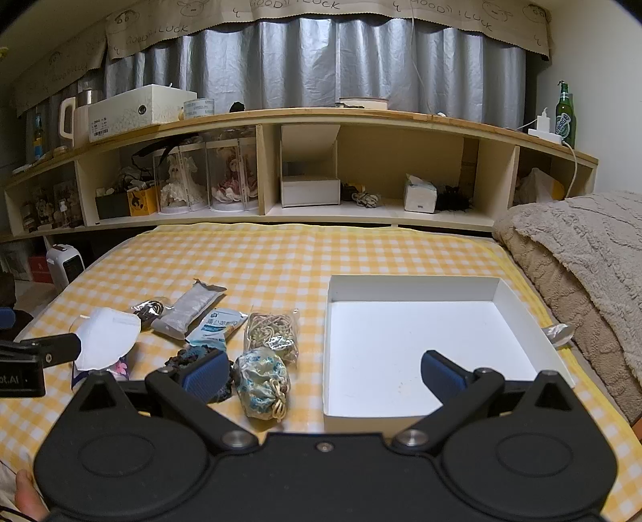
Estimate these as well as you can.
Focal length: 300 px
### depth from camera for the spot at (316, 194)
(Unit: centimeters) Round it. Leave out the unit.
84

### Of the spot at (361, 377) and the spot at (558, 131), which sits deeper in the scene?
spot at (558, 131)

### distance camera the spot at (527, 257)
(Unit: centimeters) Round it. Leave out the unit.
57

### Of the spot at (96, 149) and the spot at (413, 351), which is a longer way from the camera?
spot at (96, 149)

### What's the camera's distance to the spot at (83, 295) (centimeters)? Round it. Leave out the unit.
46

